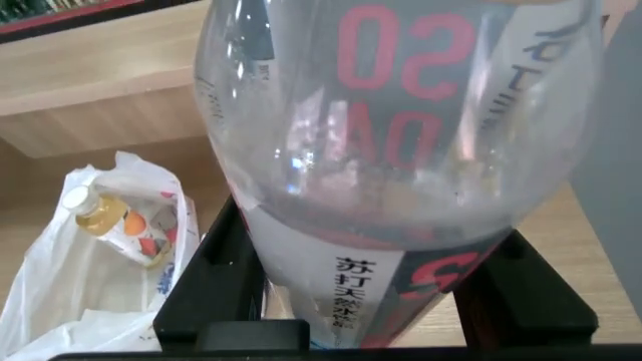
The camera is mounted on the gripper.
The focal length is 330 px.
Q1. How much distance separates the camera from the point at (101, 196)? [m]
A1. It's 0.478 m away.

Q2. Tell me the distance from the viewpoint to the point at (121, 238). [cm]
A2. 49.5 cm from the camera.

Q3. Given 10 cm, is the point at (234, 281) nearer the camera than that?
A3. Yes.

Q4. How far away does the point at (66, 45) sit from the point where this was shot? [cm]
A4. Somewhere near 58.1 cm.

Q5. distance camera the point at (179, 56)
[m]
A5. Roughly 0.472 m from the viewpoint.

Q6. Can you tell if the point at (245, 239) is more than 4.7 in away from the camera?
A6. No.

